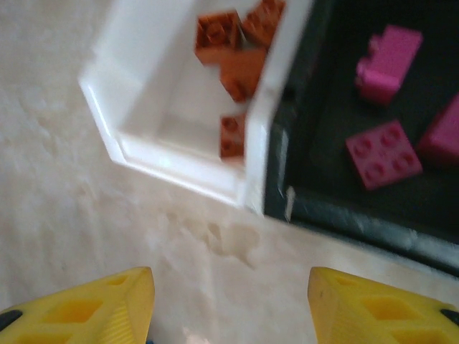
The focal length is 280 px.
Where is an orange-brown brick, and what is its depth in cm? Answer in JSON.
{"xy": [219, 36], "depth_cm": 20.9}
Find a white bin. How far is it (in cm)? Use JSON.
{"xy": [158, 103], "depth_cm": 22.5}
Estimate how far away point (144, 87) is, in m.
0.206
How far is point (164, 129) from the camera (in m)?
0.235
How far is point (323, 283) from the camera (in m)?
0.080
